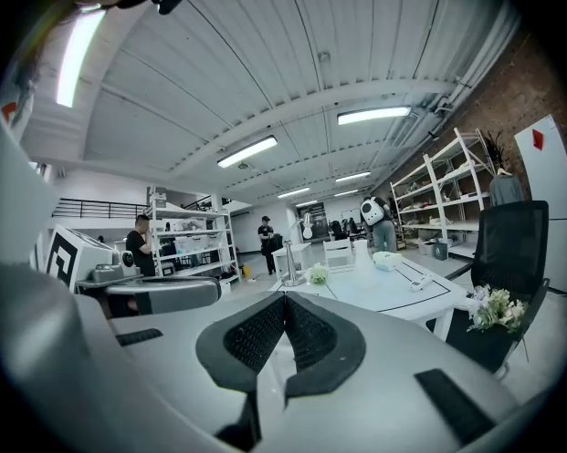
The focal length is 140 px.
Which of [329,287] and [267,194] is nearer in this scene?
[329,287]

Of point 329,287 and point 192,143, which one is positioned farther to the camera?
point 192,143

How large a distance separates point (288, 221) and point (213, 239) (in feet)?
9.26

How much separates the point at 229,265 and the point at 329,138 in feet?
13.65

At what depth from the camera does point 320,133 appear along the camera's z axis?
2434mm

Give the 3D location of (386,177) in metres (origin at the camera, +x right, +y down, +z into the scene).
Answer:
(4.036, -1.919, 4.460)

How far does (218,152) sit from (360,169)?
4649 millimetres

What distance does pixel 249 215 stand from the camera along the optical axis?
5606 millimetres

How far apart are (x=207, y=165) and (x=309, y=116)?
238.7 centimetres

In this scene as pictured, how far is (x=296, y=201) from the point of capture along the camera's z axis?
527.9 cm

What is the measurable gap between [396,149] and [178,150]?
5338 millimetres

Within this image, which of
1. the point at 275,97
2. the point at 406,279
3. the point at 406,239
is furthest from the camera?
the point at 406,239

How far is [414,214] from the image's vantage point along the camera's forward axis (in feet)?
10.42

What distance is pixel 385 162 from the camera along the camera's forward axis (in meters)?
3.90

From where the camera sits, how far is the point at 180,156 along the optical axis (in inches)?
85.87

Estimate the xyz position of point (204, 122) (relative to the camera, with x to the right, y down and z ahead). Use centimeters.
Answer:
(-118.8, -155.5, 161.1)

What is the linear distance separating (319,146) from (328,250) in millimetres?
2480

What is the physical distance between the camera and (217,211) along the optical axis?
12.661 feet

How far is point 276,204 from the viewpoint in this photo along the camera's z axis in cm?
534.9

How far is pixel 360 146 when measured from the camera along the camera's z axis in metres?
2.96

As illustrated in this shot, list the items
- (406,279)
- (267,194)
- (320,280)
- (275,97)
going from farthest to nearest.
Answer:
(267,194), (275,97), (320,280), (406,279)

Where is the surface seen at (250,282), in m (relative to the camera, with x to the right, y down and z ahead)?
(-0.831, 1.409, 3.315)

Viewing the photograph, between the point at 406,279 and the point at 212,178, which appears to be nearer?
the point at 406,279
